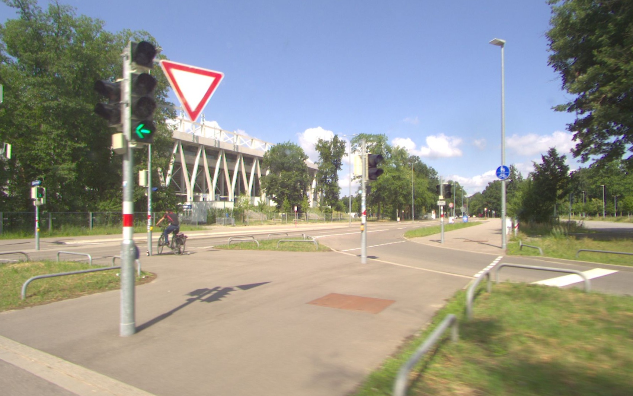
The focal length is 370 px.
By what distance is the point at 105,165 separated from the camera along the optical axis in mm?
41620

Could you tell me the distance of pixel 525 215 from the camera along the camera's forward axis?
3239 cm

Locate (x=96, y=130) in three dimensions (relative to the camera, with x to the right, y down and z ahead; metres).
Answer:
(-24.75, -7.20, 41.51)

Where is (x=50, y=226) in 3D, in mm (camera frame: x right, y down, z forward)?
(-24577, 2568, 33893)

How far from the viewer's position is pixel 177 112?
500 centimetres

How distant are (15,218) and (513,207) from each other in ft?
158

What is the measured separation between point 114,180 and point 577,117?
42.8 meters

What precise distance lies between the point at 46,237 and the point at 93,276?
87.6 ft

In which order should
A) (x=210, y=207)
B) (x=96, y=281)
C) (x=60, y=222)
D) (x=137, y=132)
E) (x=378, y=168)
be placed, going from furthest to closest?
1. (x=210, y=207)
2. (x=60, y=222)
3. (x=378, y=168)
4. (x=96, y=281)
5. (x=137, y=132)

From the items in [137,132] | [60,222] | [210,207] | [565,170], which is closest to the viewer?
[137,132]

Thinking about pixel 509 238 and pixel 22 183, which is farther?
pixel 22 183

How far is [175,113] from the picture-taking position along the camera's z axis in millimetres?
4919

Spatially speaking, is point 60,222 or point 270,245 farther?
point 60,222

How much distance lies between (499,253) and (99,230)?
34.4 m

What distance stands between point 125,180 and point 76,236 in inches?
484

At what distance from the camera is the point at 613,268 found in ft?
32.4

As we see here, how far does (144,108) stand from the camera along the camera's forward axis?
448cm

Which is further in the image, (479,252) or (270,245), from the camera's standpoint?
(270,245)

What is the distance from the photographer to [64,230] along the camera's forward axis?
32.5 meters

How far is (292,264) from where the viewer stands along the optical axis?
10486 millimetres

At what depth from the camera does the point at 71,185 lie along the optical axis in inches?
1434

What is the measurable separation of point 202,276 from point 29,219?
113 feet

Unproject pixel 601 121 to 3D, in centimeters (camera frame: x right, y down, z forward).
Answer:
(1187, -304, 1526)
